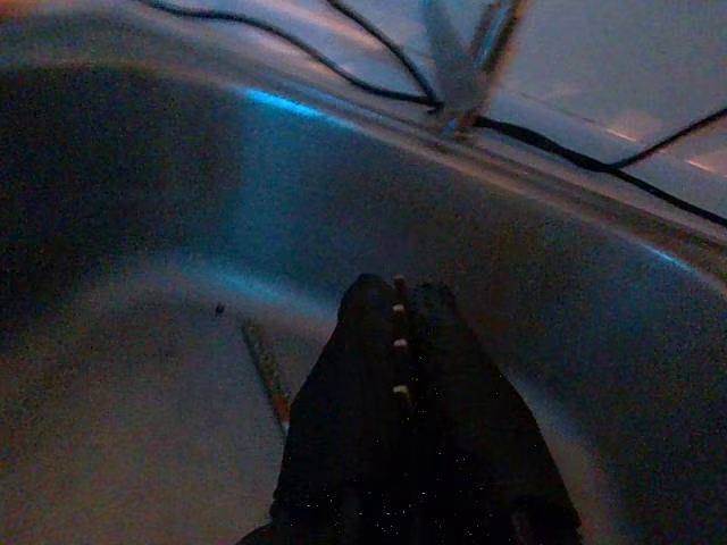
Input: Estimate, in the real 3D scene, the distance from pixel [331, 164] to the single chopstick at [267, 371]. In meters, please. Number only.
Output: 0.152
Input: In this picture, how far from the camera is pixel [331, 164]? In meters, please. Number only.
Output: 0.304
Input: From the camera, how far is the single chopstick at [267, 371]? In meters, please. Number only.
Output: 0.322
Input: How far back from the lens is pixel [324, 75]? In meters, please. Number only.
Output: 0.356
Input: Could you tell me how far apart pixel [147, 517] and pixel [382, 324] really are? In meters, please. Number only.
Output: 0.229
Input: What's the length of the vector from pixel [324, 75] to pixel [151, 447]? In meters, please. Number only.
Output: 0.287
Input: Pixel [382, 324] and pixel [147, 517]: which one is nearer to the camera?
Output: pixel [382, 324]
